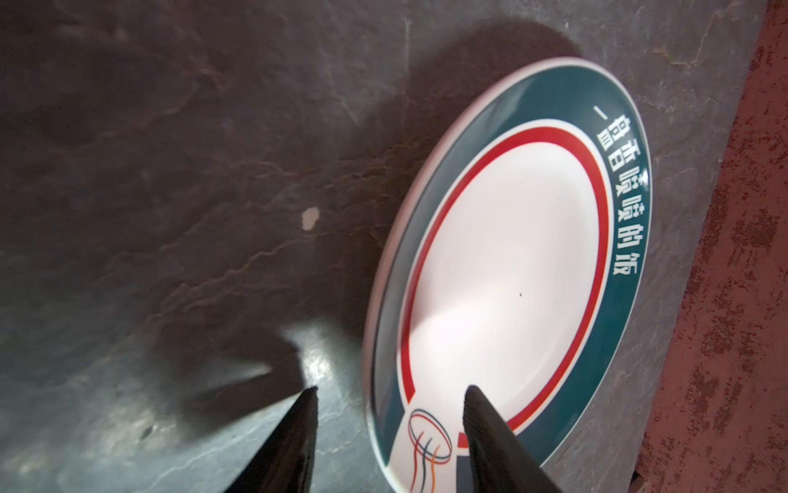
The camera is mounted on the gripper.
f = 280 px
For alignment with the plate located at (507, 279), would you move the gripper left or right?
right
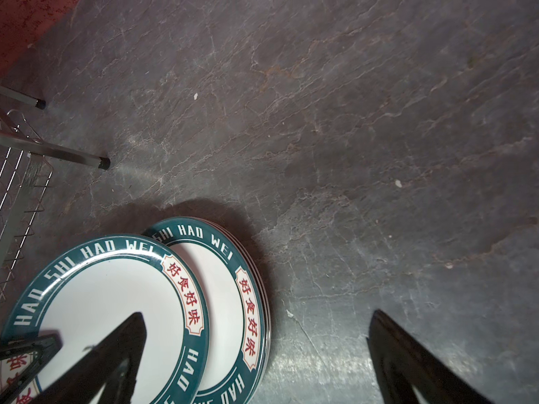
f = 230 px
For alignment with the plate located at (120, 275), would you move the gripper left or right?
left
